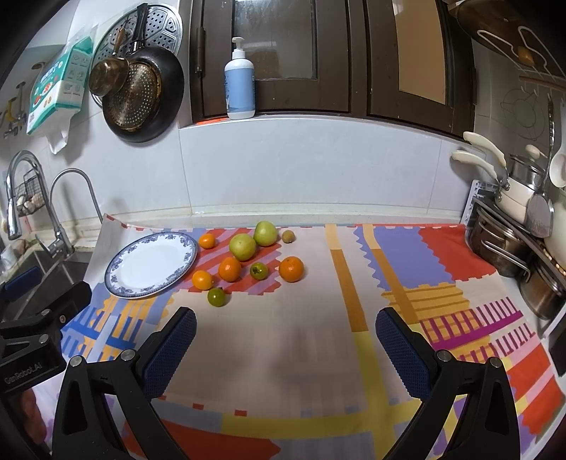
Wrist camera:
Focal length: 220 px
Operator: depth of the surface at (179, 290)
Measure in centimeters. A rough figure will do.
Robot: 34cm.
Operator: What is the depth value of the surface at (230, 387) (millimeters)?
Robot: 205mm.
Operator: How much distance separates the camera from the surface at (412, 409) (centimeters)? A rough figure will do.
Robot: 16cm.
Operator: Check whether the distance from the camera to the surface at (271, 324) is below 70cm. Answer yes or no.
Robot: Yes.
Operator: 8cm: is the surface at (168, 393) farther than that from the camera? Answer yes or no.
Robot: Yes.
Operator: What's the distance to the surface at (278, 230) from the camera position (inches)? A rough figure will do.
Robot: 19in.
